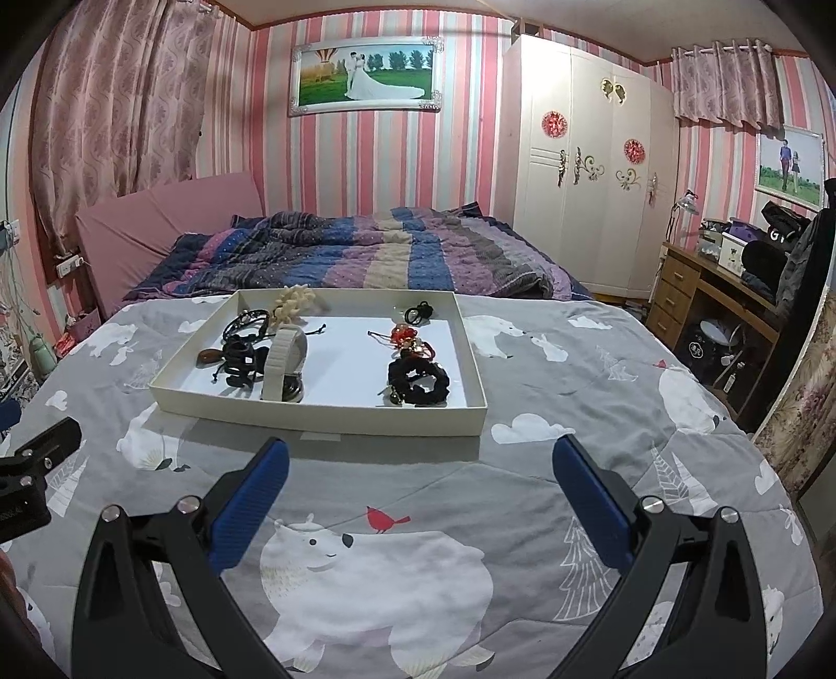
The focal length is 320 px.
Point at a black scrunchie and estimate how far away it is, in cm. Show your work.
Position in the image: (407, 392)
Endpoints: (388, 378), (449, 378)
Apparent span = 449 − 388 = 61 px
Real span ≈ 5.8 cm
Depth = focal length × real span ÷ apparent span = 320 × 5.8 ÷ 61 = 30.4 cm
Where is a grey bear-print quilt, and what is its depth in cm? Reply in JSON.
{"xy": [396, 557], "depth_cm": 17.1}
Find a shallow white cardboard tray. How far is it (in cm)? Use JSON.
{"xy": [346, 366], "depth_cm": 34.3}
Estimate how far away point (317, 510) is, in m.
0.196
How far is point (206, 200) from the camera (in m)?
1.777
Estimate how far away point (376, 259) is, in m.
1.373
